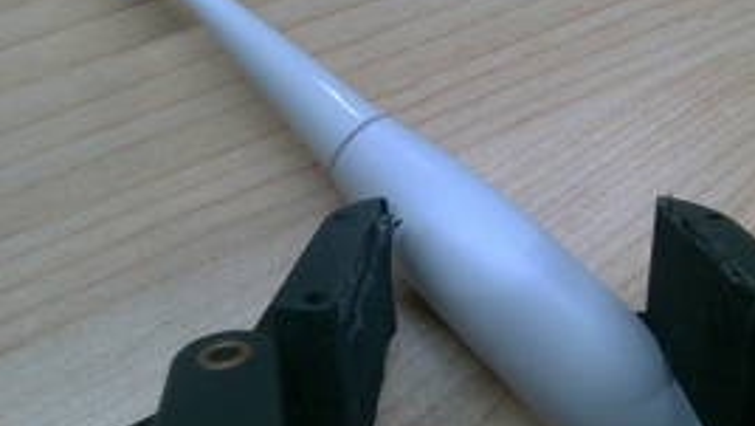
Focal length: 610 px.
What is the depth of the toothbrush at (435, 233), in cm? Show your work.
Real span ~ 1.8 cm
Endpoints: (403, 266), (484, 184)
Apparent span = sqrt((484 - 403)**2 + (266 - 184)**2) = 115 px
Distance = focal length * real span / apparent span = 610 * 1.8 / 115 = 9.5 cm
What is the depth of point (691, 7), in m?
0.162
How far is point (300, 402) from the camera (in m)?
0.071
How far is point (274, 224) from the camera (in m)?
0.123
